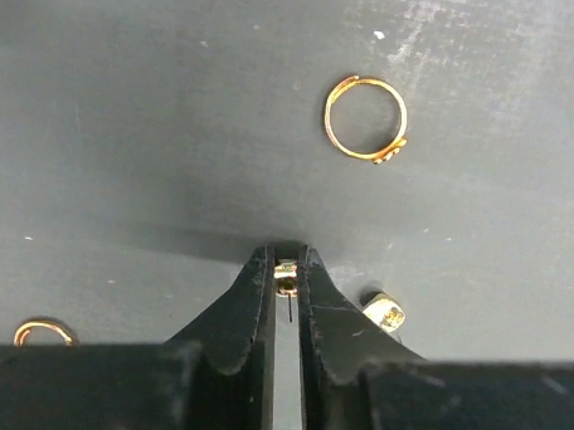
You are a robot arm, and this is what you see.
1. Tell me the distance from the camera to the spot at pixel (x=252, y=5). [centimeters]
11.8
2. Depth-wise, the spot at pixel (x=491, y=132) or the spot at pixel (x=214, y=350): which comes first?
spot at pixel (x=214, y=350)
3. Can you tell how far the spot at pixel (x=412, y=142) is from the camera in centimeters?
13.4
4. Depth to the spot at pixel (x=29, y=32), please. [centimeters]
12.1
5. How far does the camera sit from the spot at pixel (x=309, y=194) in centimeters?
14.2
